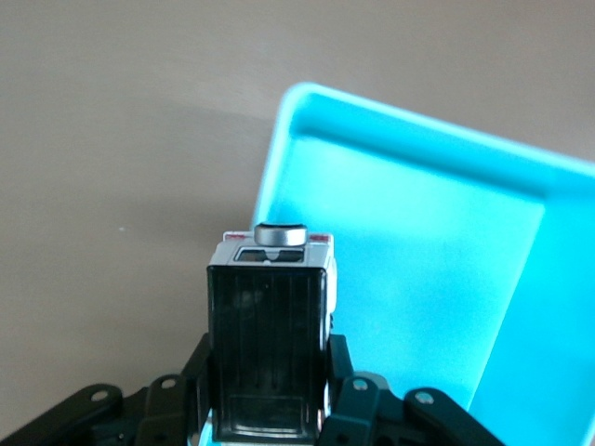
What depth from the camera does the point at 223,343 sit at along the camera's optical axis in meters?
0.13

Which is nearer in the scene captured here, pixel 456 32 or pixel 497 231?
pixel 456 32

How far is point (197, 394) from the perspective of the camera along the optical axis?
12.4 cm

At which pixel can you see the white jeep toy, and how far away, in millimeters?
(270, 326), 129 millimeters

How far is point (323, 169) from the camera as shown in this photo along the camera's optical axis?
295mm

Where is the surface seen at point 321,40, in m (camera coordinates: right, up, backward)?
(0.017, 0.145, -0.282)

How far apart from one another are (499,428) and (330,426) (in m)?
0.28

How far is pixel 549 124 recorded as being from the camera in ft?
0.98

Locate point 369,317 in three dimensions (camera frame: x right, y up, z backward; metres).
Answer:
(0.062, -0.082, -0.318)

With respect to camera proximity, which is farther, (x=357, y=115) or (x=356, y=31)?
(x=356, y=31)

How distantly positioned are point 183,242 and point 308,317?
202mm

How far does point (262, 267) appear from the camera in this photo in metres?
0.13

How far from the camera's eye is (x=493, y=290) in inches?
12.49

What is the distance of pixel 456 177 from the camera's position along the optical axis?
0.30 m

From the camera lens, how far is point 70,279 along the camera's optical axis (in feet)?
1.00

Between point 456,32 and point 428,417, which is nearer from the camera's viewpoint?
point 428,417

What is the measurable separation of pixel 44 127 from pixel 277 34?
0.20m

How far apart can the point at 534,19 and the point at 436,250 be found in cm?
20.0
